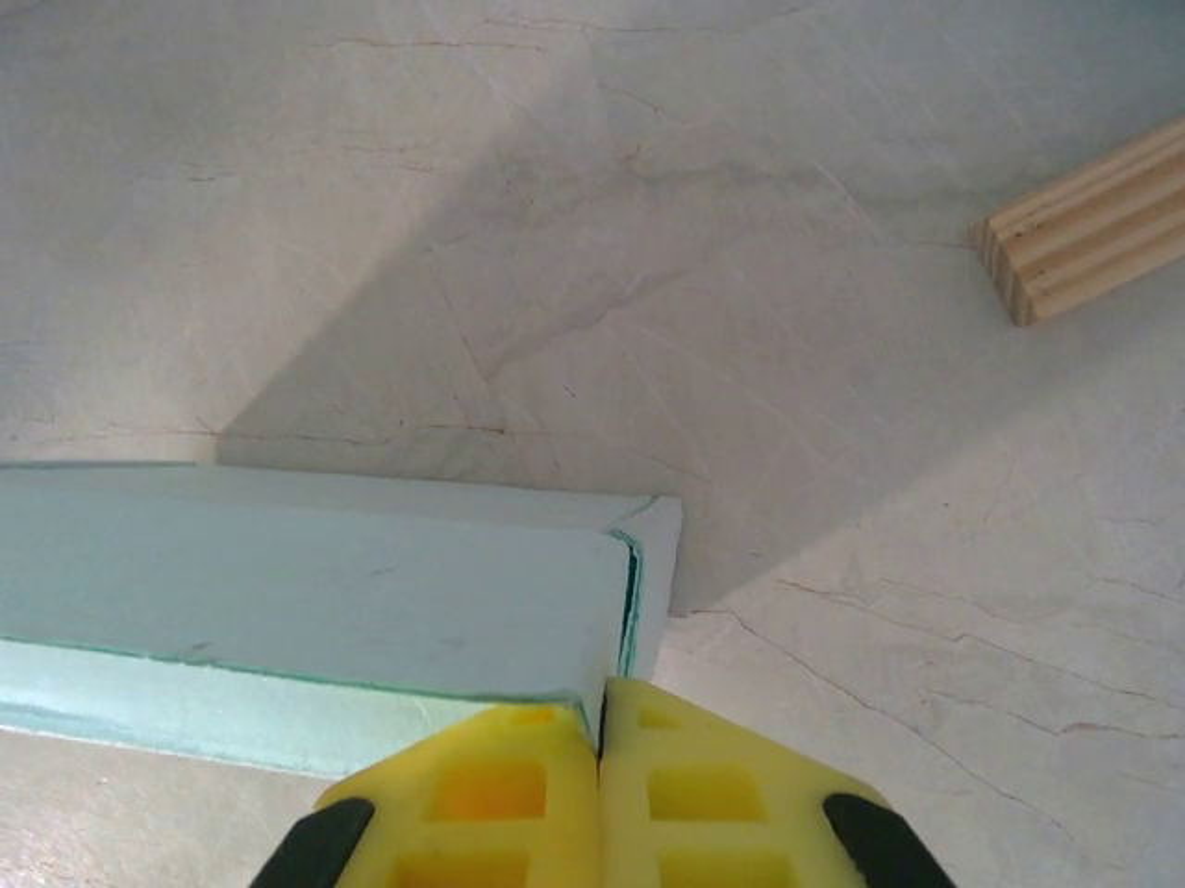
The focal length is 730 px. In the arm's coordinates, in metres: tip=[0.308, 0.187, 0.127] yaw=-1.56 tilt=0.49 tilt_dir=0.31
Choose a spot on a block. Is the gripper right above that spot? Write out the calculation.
Block: pixel (1093, 222)
Where the gripper would land: (653, 581)
Offset right in the image ≈ 0.105 m
Offset up in the image ≈ 0.087 m
Image right, in the arm's axes = (cos(yaw), sin(yaw)) = (cos(-1.56), sin(-1.56)) = (0.011, -1.000)
Image up, in the arm's axes = (-sin(yaw), cos(yaw)) = (1.000, 0.011)
Move = offset right * image right + offset up * image up = 0.105 * (0.011, -1.000) + 0.087 * (1.000, 0.011) = (0.088, -0.104) m
New position = tip + move = (0.308, 0.187) + (0.088, -0.104) = (0.396, 0.083) m
Length of the move = sqrt(0.088^2 + (-0.104)^2) = 0.136 m
Lined up (within 0.02 m)? 0.136 >= 0.02, so no
